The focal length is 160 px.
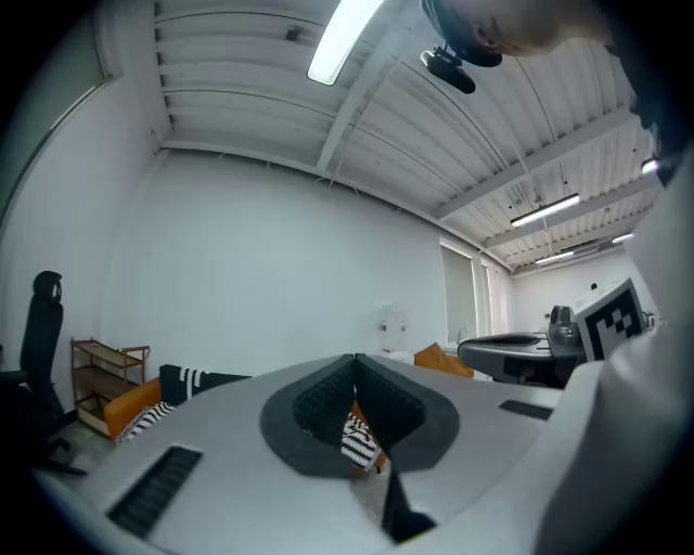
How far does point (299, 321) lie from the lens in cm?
130.5

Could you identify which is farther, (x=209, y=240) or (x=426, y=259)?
(x=426, y=259)

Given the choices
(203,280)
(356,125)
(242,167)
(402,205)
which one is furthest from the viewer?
(402,205)

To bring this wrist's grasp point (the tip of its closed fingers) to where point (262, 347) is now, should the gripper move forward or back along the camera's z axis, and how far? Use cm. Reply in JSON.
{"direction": "forward", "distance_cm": 102.0}

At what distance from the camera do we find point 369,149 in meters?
1.42

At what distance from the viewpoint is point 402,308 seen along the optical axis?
1529 millimetres

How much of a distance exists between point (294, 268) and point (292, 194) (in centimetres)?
77.6

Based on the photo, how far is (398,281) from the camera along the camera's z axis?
1.87 m

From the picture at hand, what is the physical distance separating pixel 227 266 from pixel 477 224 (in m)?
3.71

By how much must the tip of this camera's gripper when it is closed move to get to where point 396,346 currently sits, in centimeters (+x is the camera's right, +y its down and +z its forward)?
(42.1, 60.7, 131.5)

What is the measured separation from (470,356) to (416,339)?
6.331 feet

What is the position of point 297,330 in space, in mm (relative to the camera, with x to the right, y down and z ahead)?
(-437, 451, 1281)

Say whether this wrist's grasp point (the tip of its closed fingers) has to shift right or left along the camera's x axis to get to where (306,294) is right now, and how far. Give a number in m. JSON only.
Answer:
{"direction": "left", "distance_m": 0.389}

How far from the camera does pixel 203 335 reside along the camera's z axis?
94.0 centimetres

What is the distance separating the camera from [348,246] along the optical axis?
1.67 m

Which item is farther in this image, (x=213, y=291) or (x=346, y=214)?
(x=346, y=214)

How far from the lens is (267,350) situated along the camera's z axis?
1140 mm

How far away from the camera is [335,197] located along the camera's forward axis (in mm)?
1725

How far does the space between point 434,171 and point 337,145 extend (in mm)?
1140

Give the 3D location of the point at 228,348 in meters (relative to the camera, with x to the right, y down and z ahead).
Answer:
(-0.926, 0.553, 1.009)

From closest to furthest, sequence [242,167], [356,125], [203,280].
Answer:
[203,280] < [356,125] < [242,167]

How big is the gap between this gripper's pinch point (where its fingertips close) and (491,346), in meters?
0.14

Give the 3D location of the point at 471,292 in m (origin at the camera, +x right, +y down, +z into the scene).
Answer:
(2.507, 0.339, 2.932)

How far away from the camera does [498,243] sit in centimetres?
271.0

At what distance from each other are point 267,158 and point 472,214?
2989 millimetres

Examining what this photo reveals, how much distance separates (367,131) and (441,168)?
96.4 cm

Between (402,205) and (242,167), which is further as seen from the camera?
(402,205)
